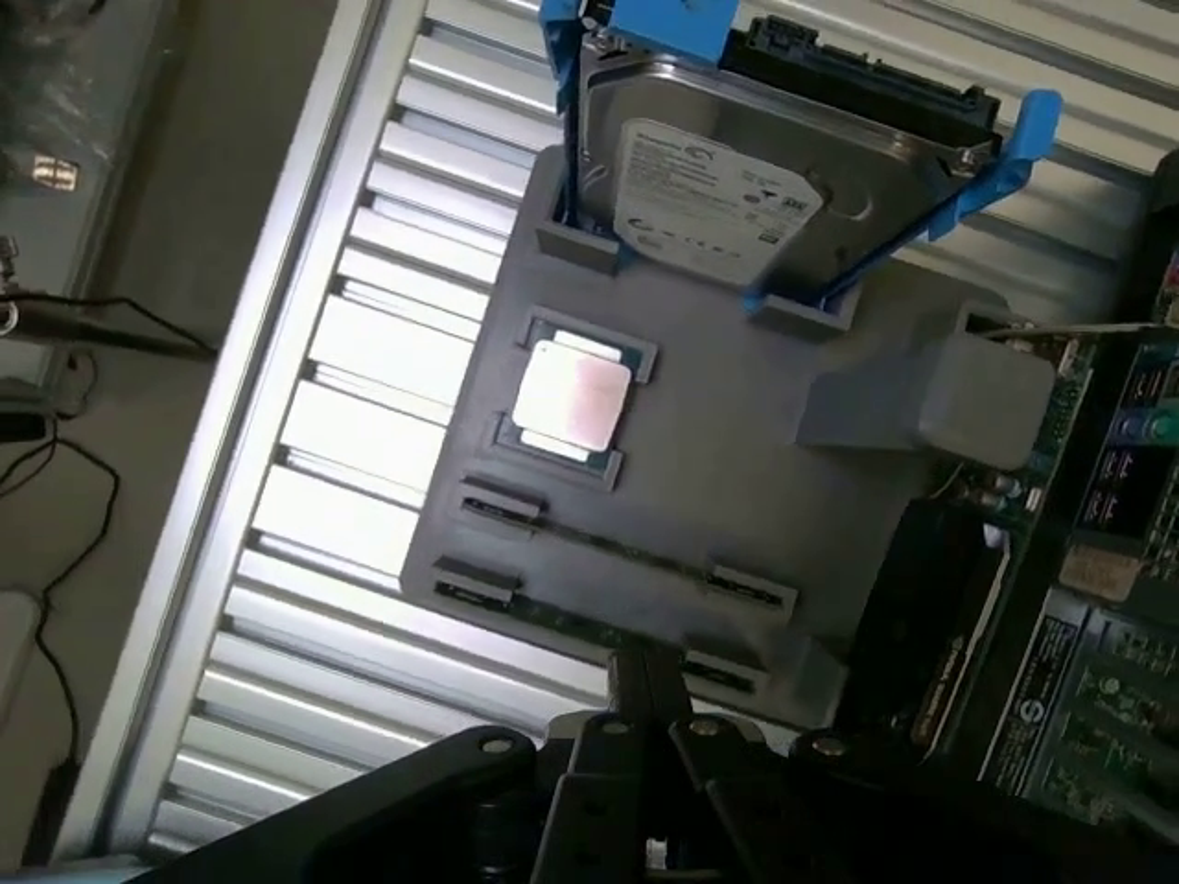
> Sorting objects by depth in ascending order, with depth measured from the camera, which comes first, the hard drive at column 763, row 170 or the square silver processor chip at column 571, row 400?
the hard drive
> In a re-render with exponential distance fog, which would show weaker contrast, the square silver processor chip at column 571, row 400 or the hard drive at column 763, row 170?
the square silver processor chip
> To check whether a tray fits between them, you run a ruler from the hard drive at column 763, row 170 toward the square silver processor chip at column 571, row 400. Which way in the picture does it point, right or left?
left
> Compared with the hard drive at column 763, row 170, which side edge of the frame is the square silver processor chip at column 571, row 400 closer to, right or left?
left
